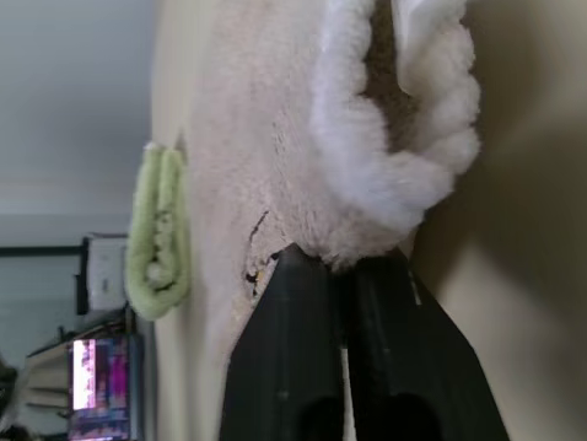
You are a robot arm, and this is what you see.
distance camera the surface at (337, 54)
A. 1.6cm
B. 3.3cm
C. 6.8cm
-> C
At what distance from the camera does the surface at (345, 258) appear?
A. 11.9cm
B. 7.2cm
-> B
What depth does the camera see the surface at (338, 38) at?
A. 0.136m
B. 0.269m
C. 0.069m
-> C
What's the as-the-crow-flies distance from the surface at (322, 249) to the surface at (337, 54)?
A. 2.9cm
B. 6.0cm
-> A
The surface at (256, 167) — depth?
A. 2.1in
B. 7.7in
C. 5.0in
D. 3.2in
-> C
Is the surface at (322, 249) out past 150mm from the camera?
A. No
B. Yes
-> A
